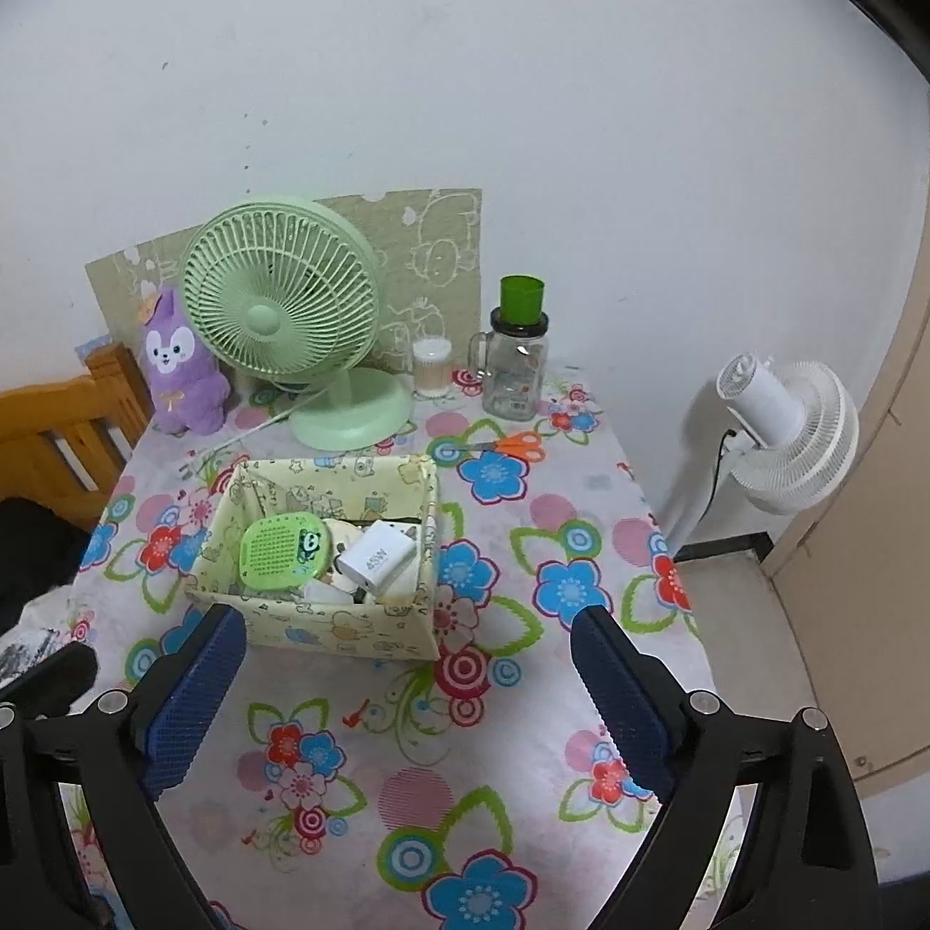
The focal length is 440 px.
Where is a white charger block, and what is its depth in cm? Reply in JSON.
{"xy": [373, 563], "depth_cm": 38.0}
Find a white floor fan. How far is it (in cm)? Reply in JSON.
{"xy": [777, 441], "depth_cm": 54.4}
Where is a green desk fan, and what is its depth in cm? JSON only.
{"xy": [281, 288], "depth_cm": 35.9}
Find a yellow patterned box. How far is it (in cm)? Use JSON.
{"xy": [337, 486], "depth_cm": 42.6}
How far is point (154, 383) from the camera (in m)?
0.57
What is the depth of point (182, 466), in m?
0.55
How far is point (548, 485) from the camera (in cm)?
50.2
